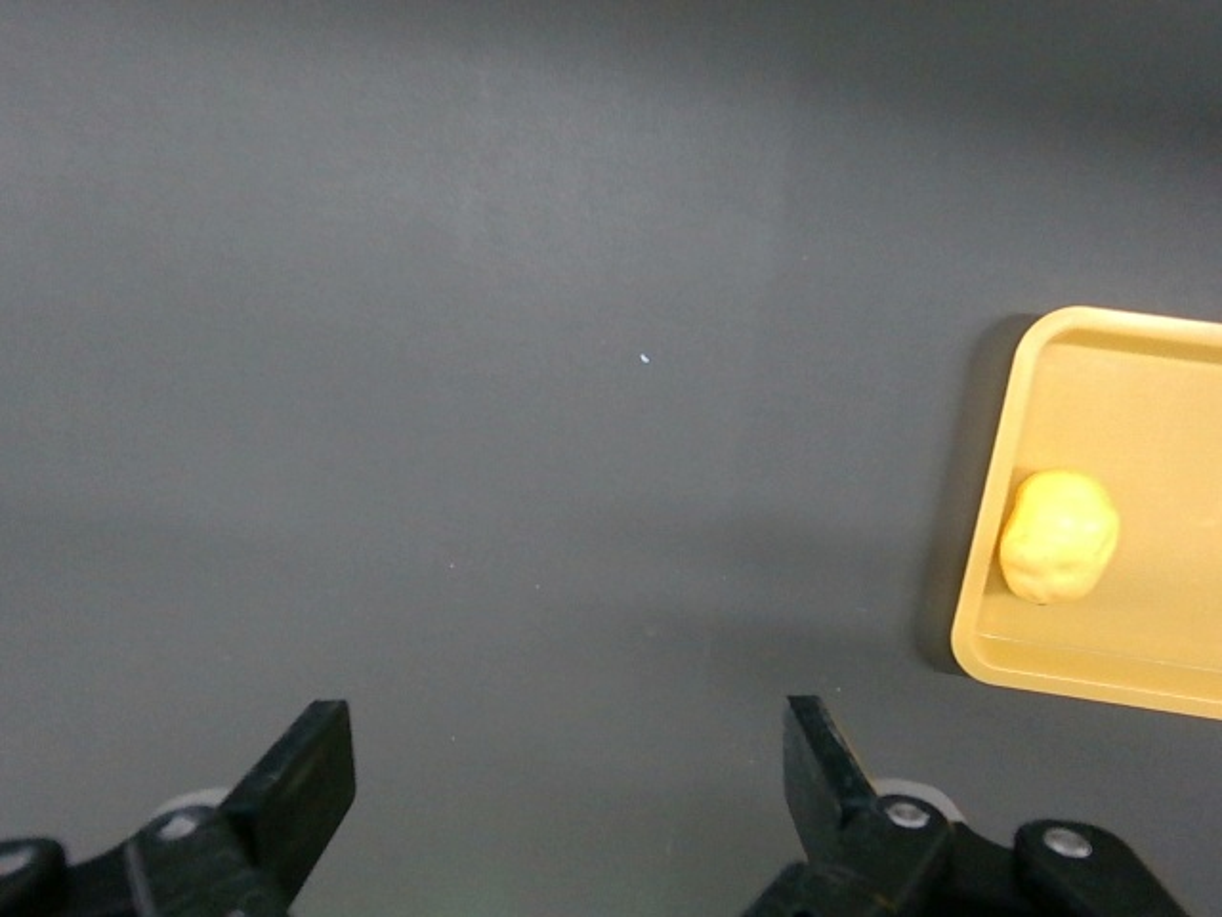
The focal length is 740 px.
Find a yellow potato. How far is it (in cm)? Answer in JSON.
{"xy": [1062, 526], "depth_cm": 47.2}
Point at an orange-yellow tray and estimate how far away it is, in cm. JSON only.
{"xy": [1114, 396], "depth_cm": 49.9}
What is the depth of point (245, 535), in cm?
57.6
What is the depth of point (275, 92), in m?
0.51
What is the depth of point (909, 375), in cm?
51.2
